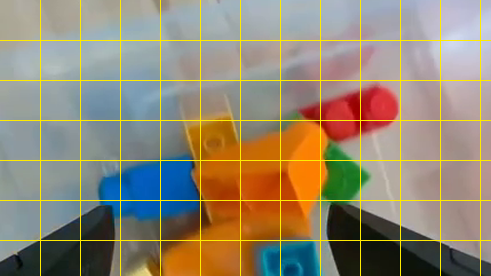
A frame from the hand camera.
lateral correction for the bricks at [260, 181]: right
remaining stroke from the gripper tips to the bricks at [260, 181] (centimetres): 8.6
